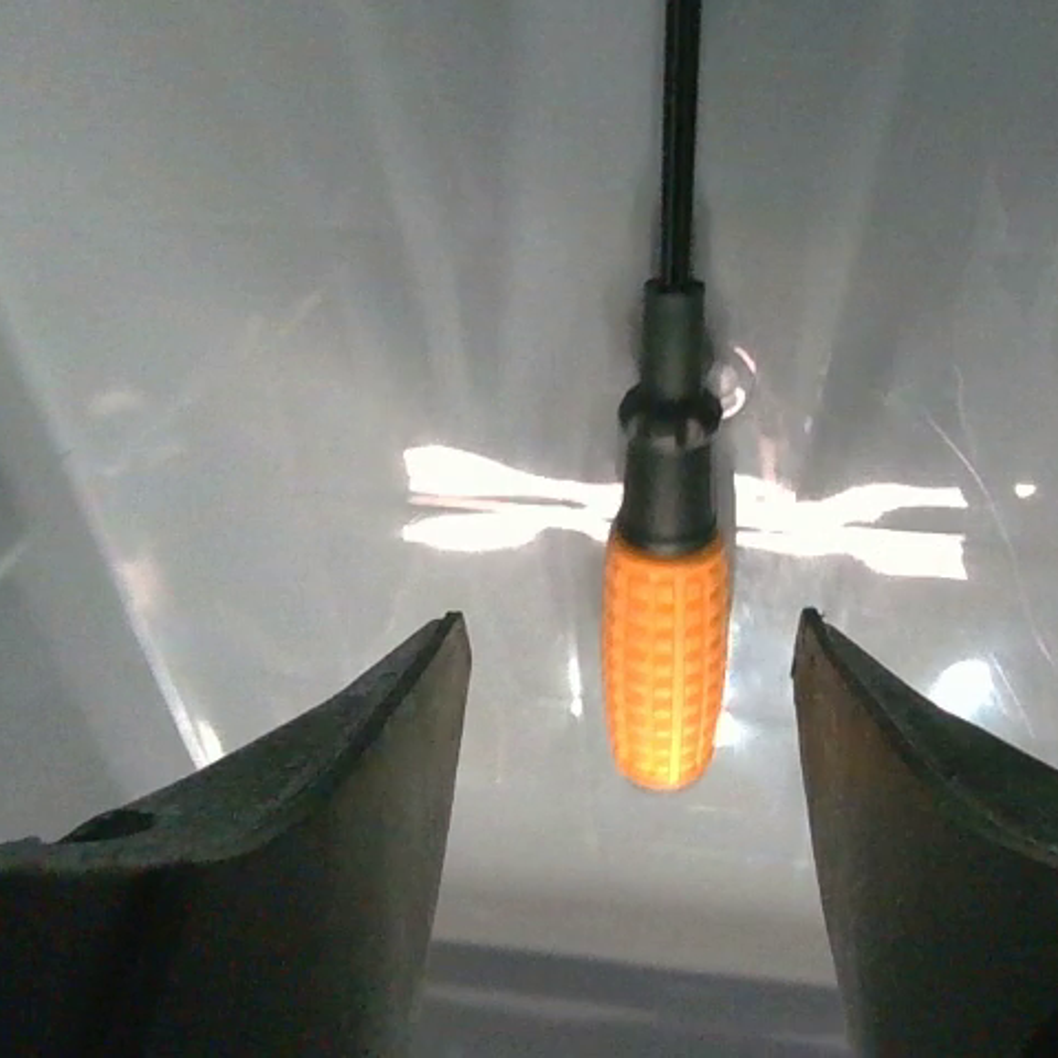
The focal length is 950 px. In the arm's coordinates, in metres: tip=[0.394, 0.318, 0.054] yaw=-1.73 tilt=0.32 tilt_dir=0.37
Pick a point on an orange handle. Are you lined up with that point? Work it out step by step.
Orange handle: at (662, 653)
Where the gripper would land: (641, 594)
Error right in the image ≈ 0.004 m
Error up in the image ≈ -0.012 m
Image right, in the arm's axes = (cos(yaw), sin(yaw)) = (cos(-1.73), sin(-1.73)) = (-0.159, -0.987)
Image up, in the arm's axes = (-sin(yaw), cos(yaw)) = (0.987, -0.159)
Move = error right × image right + error up × image up = 0.004 × (-0.159, -0.987) + (-0.012) × (0.987, -0.159) = (-0.012, -0.002) m
Goal = tip + move = (0.394, 0.318) + (-0.012, -0.002) = (0.382, 0.316) m
Length of the move = √((-0.012)² + (-0.002)²) = 0.012 m
Lined up (within 0.02 m)? 0.012 < 0.02, so yes
